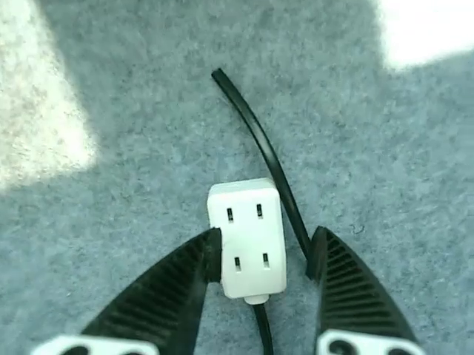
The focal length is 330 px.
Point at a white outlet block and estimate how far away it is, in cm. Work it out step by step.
Position in the image: (244, 214)
Edge pixels: (240, 181), (257, 303)
Size in pixels = sqrt((257 - 240)**2 + (303 - 181)**2) = 123 px
Actual size ~ 5.7 cm
Depth = focal length * actual size / size in pixels = 330 * 5.7 / 123 = 15.3 cm
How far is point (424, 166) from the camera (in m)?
0.165
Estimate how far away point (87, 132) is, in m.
0.154
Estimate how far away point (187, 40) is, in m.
0.150
